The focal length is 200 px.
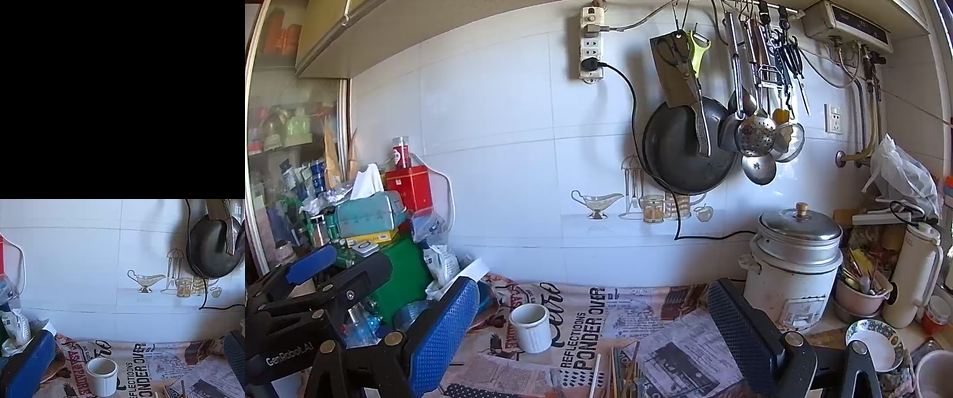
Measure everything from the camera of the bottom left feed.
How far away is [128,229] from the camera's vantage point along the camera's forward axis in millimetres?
640

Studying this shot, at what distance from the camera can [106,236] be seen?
0.643 m

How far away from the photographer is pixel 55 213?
608 mm

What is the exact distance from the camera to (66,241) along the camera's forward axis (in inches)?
25.23

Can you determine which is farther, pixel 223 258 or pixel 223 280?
pixel 223 280

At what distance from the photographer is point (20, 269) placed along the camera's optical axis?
2.162 feet

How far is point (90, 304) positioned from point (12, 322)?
11.29 inches

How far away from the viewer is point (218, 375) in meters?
0.639

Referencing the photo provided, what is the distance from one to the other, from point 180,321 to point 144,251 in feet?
1.015

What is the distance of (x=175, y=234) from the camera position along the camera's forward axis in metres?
0.652

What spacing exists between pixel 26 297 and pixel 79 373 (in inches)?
13.07

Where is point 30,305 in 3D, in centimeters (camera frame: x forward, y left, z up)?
(70.8, 34.7, -3.3)

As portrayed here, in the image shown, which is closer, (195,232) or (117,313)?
(195,232)

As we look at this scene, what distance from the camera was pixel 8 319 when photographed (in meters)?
0.542

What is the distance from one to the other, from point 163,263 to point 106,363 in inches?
15.13

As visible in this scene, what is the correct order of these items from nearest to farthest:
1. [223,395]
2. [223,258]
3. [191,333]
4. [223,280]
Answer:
[223,395] → [223,258] → [223,280] → [191,333]

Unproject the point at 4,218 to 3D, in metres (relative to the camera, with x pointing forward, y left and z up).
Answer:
(0.596, 0.430, 0.271)

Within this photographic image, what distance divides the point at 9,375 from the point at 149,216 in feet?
2.118

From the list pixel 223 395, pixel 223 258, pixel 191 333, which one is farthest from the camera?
pixel 191 333

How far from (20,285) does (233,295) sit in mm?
830

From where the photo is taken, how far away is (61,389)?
0.565m

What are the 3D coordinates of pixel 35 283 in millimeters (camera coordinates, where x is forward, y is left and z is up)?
(683, 312, 46)

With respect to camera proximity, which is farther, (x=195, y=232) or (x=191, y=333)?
(x=191, y=333)
